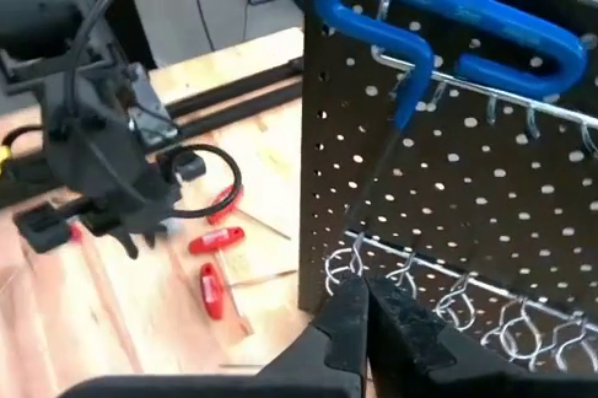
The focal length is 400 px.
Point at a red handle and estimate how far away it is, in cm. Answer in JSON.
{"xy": [221, 238], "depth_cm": 54.7}
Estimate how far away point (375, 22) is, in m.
0.153
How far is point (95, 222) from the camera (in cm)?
38.0
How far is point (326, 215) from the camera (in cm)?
30.3
